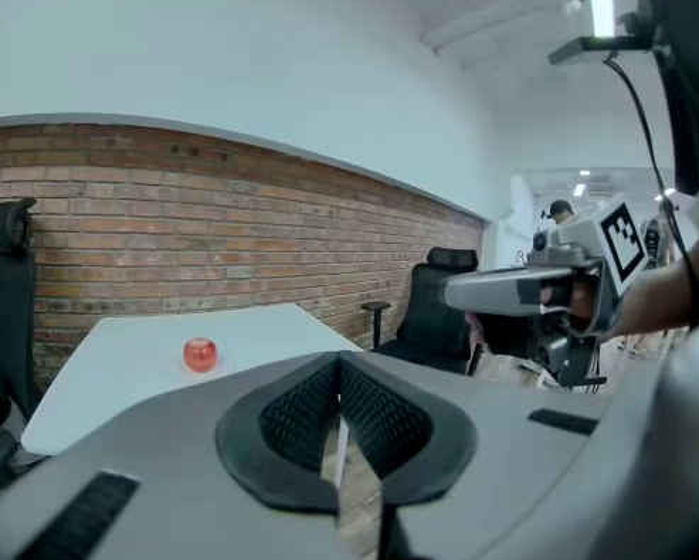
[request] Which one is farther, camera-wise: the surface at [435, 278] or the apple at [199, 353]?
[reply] The surface at [435, 278].
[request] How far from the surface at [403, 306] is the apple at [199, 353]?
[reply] 139.3 centimeters.
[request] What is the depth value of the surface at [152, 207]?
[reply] 55.1 centimeters.
